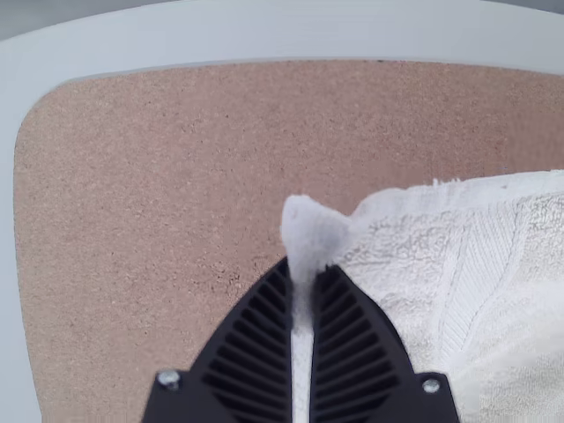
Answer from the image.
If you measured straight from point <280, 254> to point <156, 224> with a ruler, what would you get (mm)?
67
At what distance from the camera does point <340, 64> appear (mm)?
256
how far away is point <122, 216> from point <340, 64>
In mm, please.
144
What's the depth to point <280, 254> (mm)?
251
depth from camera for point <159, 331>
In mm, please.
244
